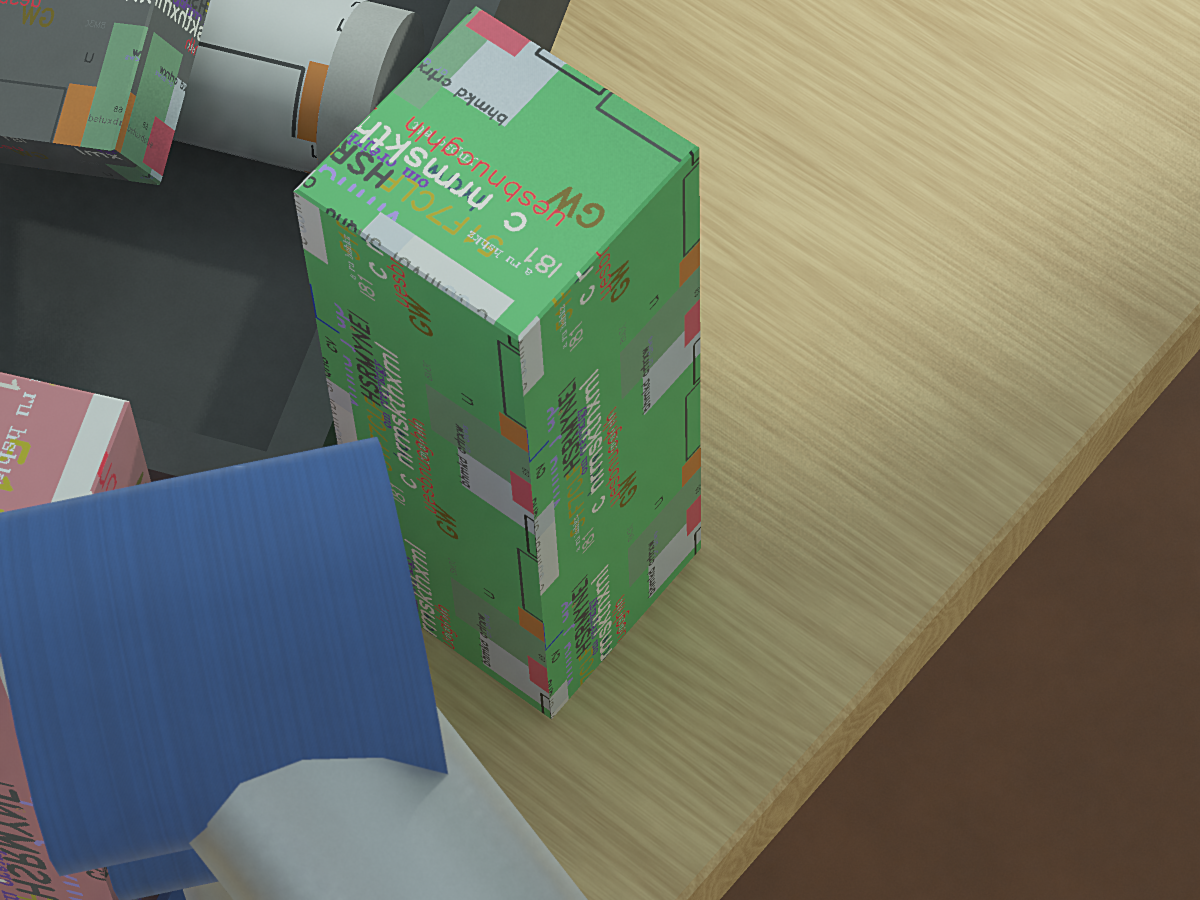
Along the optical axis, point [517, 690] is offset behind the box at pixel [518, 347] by 6.8in.
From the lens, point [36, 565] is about 25.7in away.
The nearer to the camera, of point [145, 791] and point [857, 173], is point [145, 791].
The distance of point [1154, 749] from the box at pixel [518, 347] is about 35.0in.
